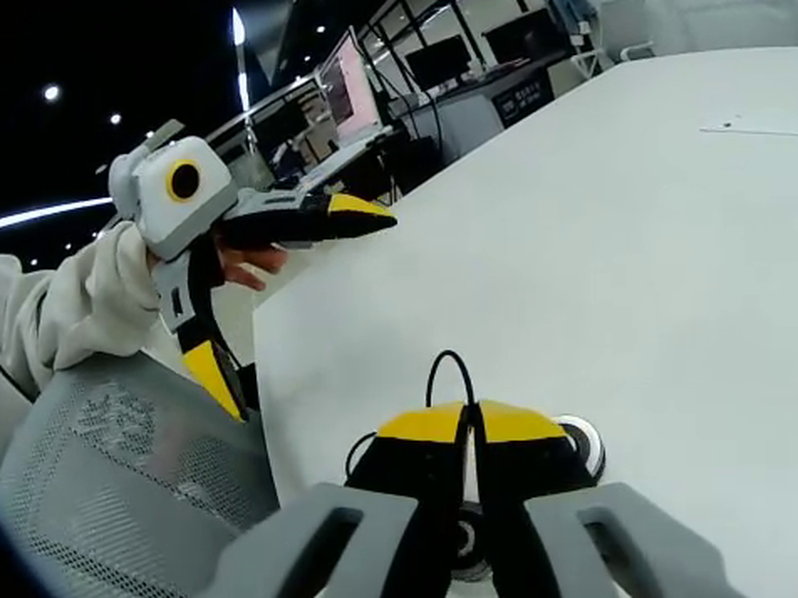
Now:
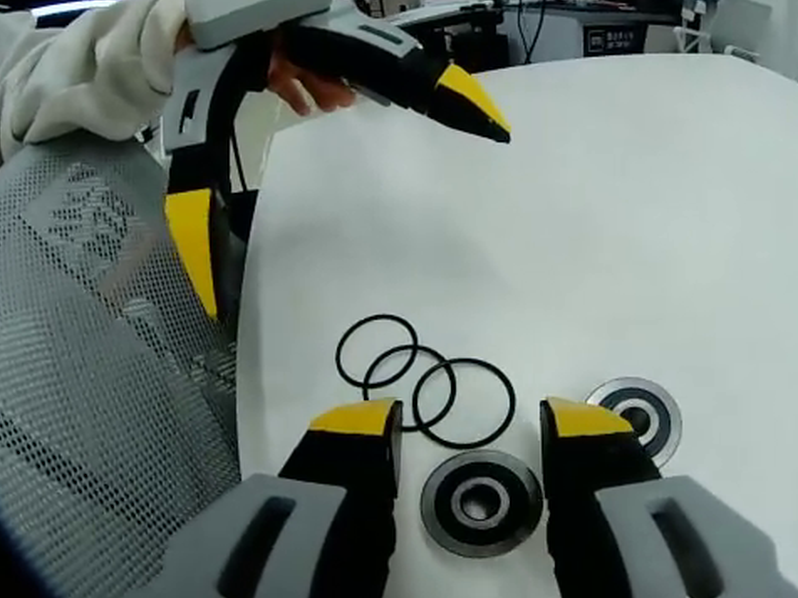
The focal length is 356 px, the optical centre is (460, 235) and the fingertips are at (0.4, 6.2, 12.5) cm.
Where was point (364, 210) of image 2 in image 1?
[340, 358]
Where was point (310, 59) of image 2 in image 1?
[245, 241]
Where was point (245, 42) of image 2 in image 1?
[194, 246]
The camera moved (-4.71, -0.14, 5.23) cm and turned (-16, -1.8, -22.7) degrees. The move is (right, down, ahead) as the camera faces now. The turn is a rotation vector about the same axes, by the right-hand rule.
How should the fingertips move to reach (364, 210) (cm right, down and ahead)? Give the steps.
Match in image 1: (340, 358)
Lens distortion: too large to triangulate
Estimated depth ≈ 27.0 cm
Right of the camera ≈ -7.4 cm
Down from the camera ≈ -2.0 cm
Offset = (right, down, depth) - fingertips = (-7.4, -2.0, 27.0) - (0.4, 6.2, 12.5) = (-7.8, -8.2, 14.5) cm
Would closing now pinch that exact spot? no
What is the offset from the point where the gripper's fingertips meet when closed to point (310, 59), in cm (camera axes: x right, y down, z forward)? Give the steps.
Match in image 1: (245, 241)
Lens distortion: too large to triangulate
Estimated depth ≈ 16.5 cm
Right of the camera ≈ -8.1 cm
Down from the camera ≈ -9.6 cm
Offset = (right, down, depth) - fingertips = (-8.1, -9.6, 16.5) - (0.4, 6.2, 12.5) = (-8.5, -15.8, 4.0) cm
Would closing now pinch that exact spot? no
